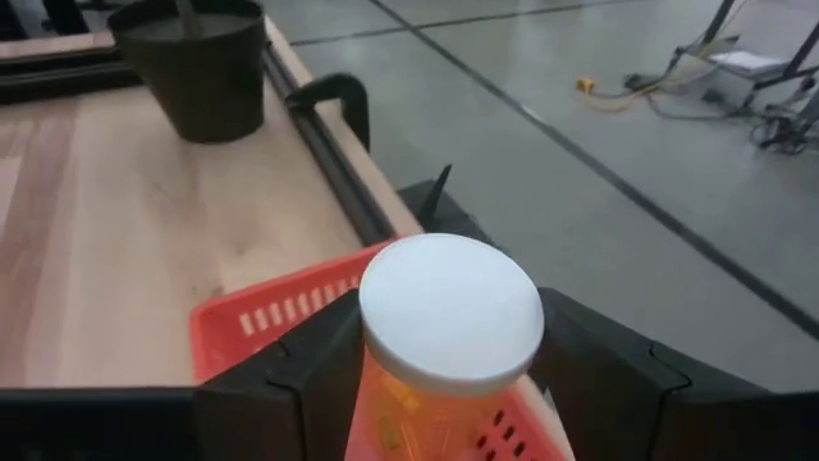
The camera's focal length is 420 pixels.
Input: How far away is the orange basket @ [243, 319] from the hand's fingertips? Roughly is fine.
Output: 14 centimetres
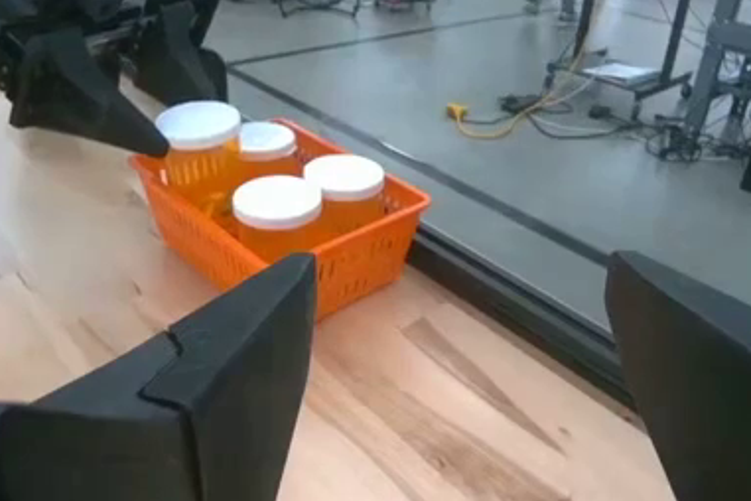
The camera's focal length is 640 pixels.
Input: How far away is the white cap @ [349, 178] from the hand's fingertips? Roughly is fine.
Output: 25 centimetres
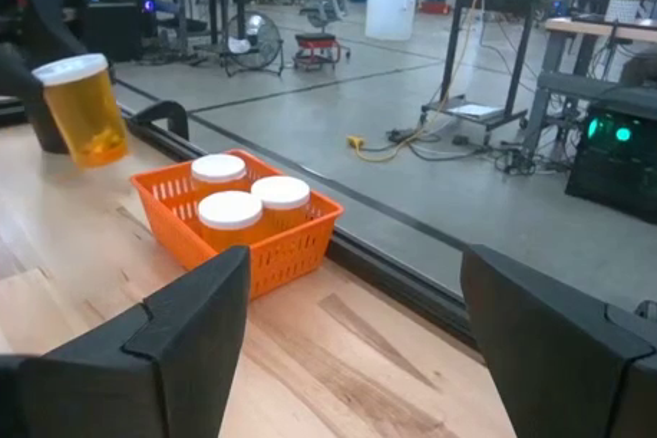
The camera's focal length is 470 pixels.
Input: How far away is the white cap @ [230, 210] from the hand's fingertips? Roughly is fine.
Output: 23 centimetres
